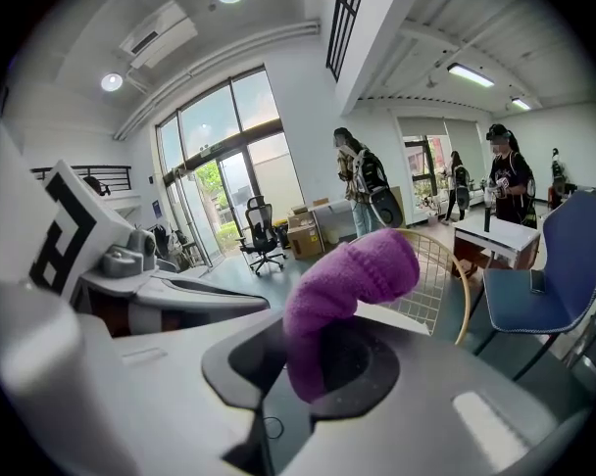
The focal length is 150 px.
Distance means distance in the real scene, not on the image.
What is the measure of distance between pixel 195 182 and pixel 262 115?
2183 millimetres

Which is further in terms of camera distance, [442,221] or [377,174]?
[442,221]

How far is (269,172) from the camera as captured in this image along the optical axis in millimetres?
2948

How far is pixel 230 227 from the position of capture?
3373mm

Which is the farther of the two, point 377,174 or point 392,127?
point 392,127

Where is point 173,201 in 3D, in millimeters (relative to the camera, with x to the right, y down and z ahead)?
(-3229, -935, 3142)

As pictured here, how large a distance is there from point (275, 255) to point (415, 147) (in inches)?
150.39

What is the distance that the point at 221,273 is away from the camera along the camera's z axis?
105.50 inches

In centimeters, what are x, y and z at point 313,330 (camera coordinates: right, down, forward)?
(0.8, 5.0, 7.1)

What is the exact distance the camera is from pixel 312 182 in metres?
2.696

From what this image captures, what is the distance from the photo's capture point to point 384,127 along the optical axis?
2.237 metres

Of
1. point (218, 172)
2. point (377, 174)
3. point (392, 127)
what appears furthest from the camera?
point (218, 172)

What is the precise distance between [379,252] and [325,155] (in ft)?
9.667

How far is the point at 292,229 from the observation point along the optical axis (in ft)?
7.766

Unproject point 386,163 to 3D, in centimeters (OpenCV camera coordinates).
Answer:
(173.1, -148.3, 243.7)

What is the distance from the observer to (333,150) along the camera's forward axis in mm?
2475

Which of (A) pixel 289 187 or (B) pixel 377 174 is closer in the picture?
(B) pixel 377 174

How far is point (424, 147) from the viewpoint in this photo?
2.422 m

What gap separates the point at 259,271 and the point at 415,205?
338.5cm

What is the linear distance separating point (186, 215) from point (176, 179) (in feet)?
2.619

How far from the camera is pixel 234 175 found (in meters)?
3.013

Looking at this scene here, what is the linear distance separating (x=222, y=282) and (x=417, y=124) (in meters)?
5.161

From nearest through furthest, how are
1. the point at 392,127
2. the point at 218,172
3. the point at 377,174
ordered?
the point at 377,174 < the point at 392,127 < the point at 218,172
